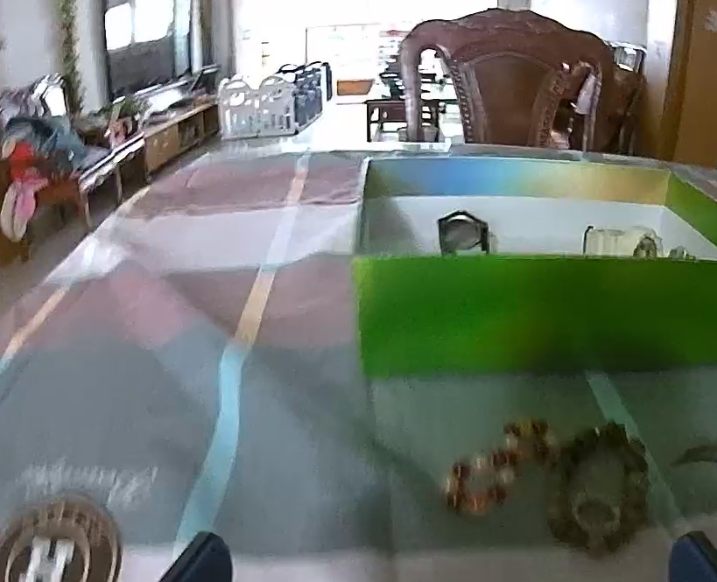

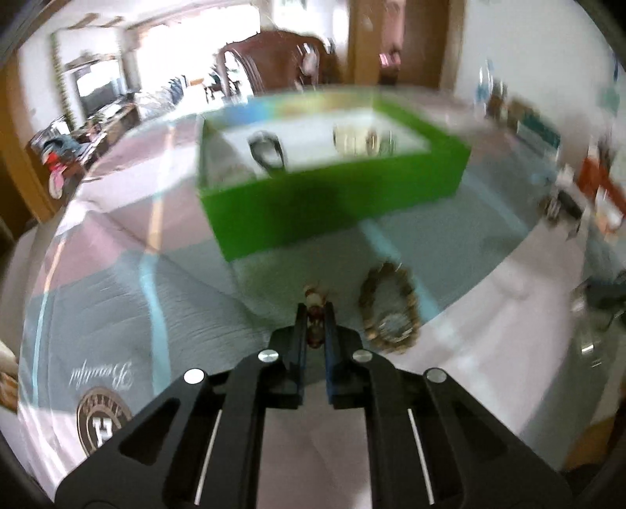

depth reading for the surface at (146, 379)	123 mm
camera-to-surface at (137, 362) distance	130 mm
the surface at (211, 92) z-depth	2717 mm
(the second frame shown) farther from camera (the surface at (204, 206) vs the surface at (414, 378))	the surface at (204, 206)
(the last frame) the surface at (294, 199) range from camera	173 mm
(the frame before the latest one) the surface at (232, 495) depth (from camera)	223 mm
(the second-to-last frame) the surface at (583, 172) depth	432 mm
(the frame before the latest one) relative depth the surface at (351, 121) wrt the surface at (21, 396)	4741 mm
